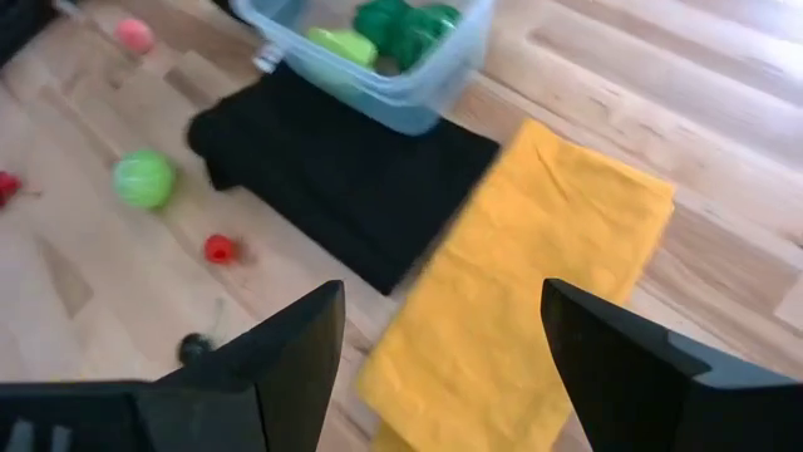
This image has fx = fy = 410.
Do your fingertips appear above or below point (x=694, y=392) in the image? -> The fingertips appear above point (x=694, y=392) in the image.
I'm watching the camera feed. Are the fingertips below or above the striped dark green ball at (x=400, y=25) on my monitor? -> In the picture, the fingertips are below the striped dark green ball at (x=400, y=25).
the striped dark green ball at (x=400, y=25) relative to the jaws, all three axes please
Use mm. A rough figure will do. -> Looks like 18 millimeters to the left, 90 millimeters up and 239 millimeters forward.
